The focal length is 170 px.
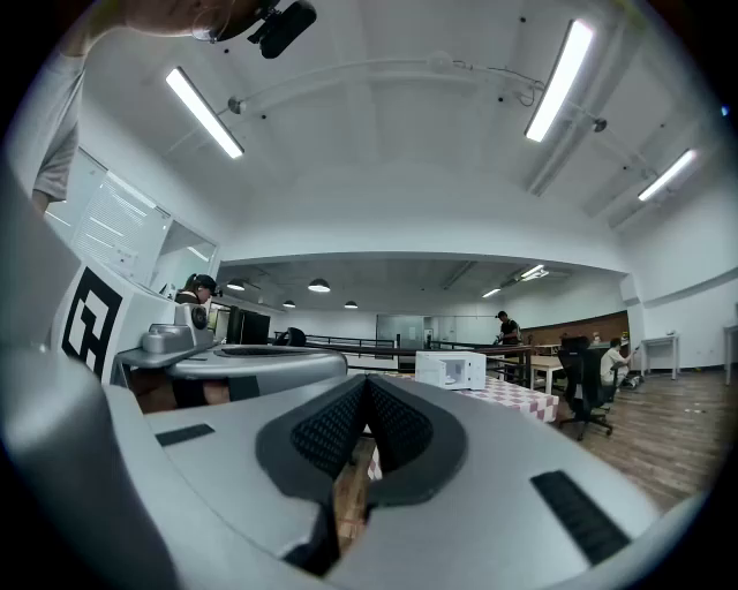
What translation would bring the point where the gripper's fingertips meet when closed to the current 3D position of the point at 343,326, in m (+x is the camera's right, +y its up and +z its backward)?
(-1.056, -1.259, -6.477)

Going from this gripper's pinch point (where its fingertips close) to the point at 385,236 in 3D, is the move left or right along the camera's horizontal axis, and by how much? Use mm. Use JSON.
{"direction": "right", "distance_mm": 199}

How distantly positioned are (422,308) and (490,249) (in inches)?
186.58

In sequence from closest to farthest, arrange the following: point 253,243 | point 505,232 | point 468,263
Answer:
1. point 505,232
2. point 253,243
3. point 468,263

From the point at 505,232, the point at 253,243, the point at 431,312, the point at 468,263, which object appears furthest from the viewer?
the point at 431,312

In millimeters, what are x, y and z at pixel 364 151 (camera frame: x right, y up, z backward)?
(-87, 2140, -2214)

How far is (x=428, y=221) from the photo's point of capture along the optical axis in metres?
2.155

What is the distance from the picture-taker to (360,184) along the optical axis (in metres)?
2.451

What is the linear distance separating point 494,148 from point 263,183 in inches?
152.81

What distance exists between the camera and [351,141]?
204.6 centimetres

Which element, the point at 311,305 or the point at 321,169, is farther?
the point at 311,305

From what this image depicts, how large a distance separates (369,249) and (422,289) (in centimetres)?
501.5

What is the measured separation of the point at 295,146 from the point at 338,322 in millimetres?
5701

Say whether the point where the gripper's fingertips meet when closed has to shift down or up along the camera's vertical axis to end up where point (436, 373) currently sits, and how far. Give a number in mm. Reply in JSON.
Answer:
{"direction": "down", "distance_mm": 361}

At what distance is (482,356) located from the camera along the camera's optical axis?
1.033 m

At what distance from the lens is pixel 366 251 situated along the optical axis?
7.000ft

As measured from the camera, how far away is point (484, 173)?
2.200 m

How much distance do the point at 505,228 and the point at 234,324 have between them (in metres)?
3.188

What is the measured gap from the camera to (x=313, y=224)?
93.59 inches

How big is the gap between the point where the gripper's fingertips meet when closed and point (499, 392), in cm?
133.3

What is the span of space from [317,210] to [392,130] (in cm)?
156.9

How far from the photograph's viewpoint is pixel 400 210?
225.2 cm

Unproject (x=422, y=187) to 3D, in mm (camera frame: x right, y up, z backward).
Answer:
(772, 1572, -2308)

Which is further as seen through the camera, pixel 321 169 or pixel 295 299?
pixel 295 299

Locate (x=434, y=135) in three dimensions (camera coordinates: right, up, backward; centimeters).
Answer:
(87.0, 216.2, -182.8)

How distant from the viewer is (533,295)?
4.619m

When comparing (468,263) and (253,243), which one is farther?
(468,263)
